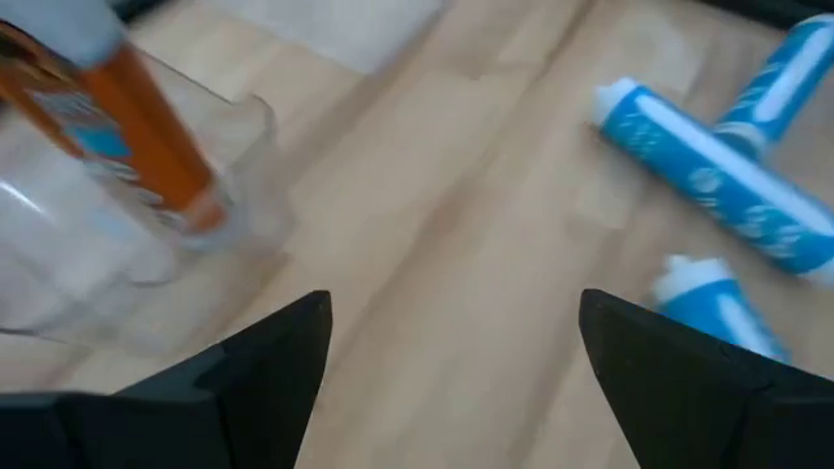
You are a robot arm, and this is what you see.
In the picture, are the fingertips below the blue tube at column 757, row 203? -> Yes.
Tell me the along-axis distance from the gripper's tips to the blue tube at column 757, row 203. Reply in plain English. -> Something like 8.1 inches.
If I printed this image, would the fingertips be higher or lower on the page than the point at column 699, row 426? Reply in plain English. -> In the image, the fingertips appear higher than the point at column 699, row 426.
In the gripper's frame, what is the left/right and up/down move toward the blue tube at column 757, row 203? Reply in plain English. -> You'd move 9.4 inches right and 1.0 inches down.
